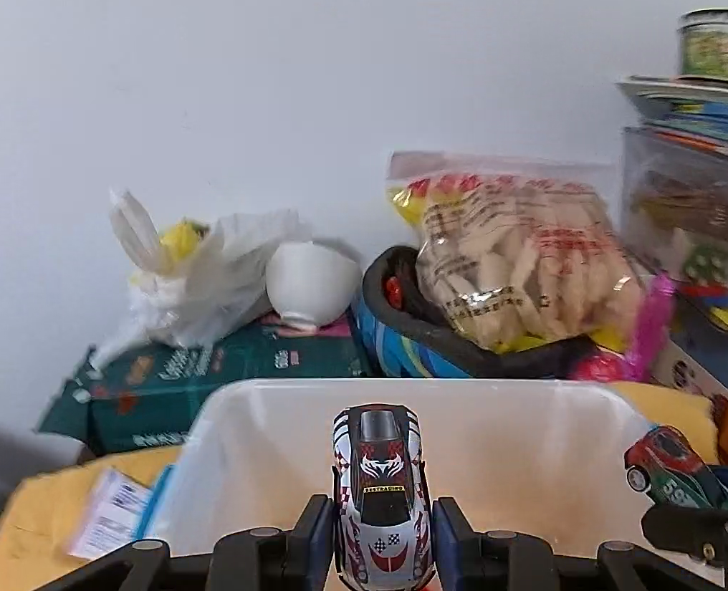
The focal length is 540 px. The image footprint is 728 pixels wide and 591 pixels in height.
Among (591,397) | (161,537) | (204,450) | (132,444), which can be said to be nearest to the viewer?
(161,537)

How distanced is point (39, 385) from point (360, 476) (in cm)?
69.6

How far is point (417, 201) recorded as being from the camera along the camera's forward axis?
0.588m

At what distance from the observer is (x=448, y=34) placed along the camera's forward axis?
547mm

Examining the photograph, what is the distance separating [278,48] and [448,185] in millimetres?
241

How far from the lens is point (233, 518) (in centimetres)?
31.0

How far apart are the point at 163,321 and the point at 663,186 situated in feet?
1.741

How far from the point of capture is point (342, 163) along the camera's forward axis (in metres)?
0.596

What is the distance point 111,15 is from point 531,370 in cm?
58.8

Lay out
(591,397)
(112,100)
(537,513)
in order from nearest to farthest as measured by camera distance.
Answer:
(591,397) → (537,513) → (112,100)

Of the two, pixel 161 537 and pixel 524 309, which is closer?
pixel 161 537

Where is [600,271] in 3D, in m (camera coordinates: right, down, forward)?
(0.220, -0.029, 0.467)

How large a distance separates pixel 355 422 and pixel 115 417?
386 millimetres

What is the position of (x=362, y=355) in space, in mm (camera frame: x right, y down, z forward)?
(-2, 57, 506)

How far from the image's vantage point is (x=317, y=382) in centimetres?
33.7

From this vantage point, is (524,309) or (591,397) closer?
(591,397)

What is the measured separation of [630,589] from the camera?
0.218ft

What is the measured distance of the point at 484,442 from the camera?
34.2cm

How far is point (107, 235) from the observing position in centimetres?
59.5

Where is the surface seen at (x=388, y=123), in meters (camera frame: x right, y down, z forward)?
(0.026, -0.196, 0.583)

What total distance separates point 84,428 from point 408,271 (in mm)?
360

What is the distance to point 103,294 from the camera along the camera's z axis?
620 mm

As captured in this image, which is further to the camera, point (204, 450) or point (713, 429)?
point (713, 429)
